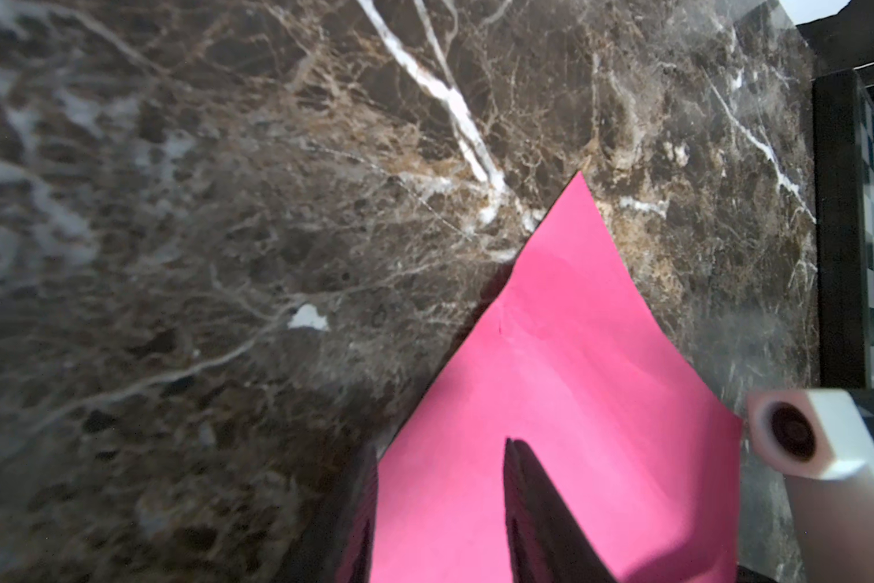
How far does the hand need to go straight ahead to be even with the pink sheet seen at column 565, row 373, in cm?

Approx. 3.7 cm

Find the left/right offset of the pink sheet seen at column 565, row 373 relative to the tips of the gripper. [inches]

Right: 1.8 in

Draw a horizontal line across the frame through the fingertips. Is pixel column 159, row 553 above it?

No

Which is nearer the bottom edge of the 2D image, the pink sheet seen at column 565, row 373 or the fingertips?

The fingertips

